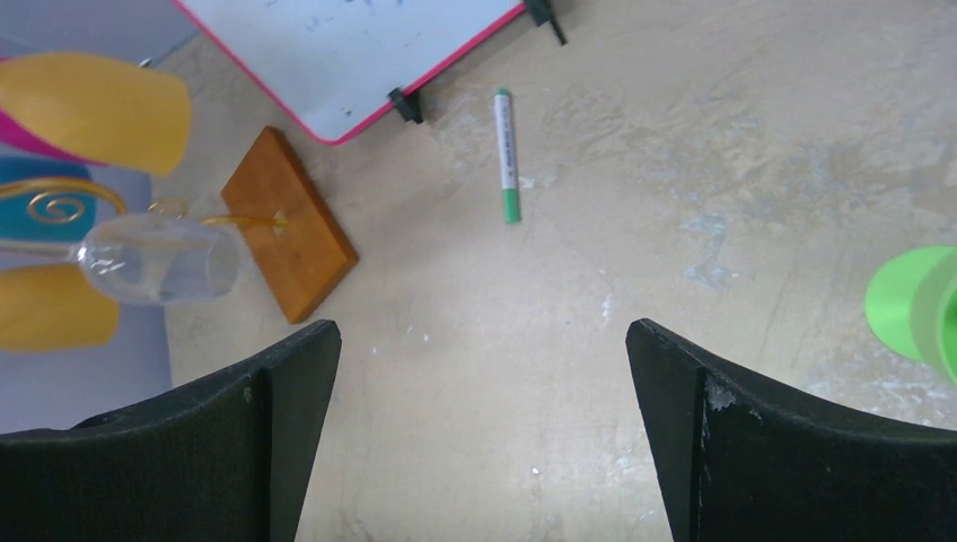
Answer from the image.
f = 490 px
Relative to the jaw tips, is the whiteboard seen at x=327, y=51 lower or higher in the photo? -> higher
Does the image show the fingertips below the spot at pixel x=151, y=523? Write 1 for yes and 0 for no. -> 0
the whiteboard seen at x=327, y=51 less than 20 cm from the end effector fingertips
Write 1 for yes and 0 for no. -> 0
